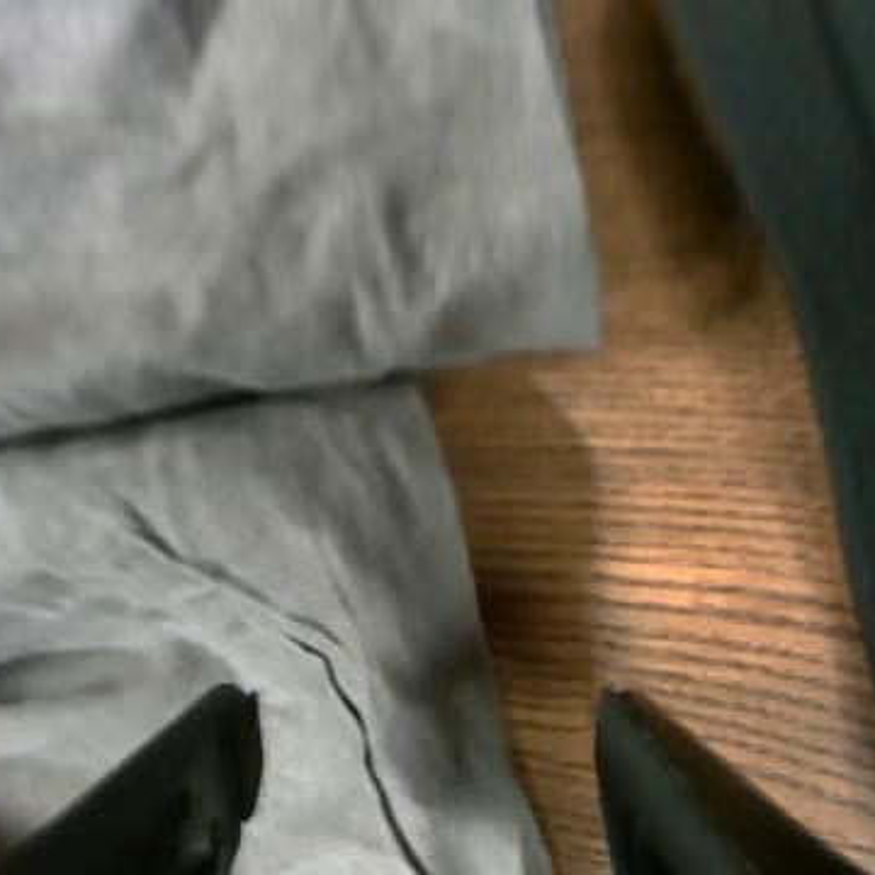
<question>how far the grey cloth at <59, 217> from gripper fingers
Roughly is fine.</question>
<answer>Looks like 11 centimeters.</answer>
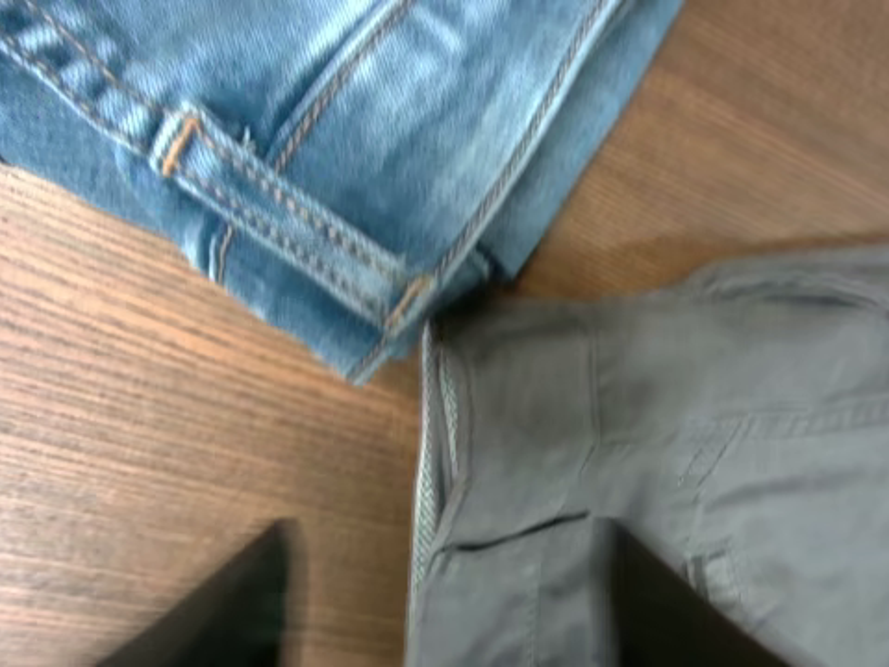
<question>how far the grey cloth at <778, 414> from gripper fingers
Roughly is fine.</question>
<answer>Looks like 17 centimeters.</answer>
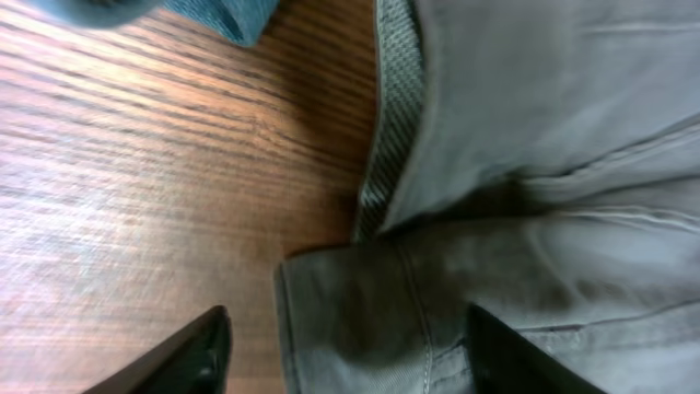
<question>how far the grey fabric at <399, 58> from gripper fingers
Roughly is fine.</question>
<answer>Looks like 7 centimeters.</answer>
